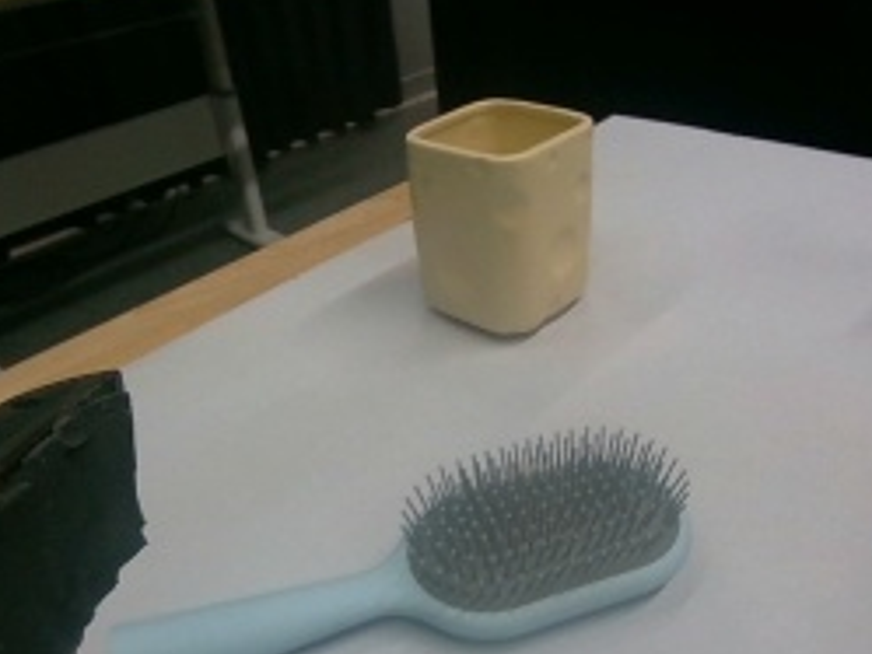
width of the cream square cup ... 10.1 centimetres.
